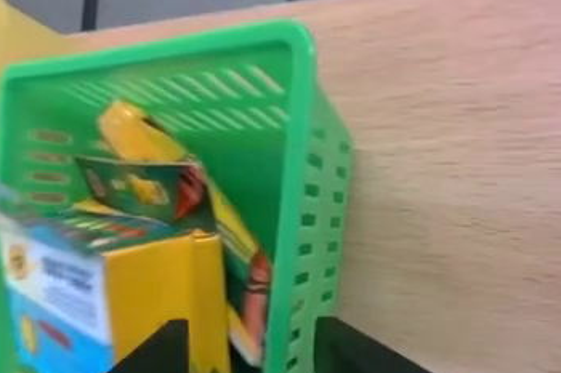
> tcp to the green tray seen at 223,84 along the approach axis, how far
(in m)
~0.049m
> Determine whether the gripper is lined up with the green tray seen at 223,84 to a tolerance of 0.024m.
no
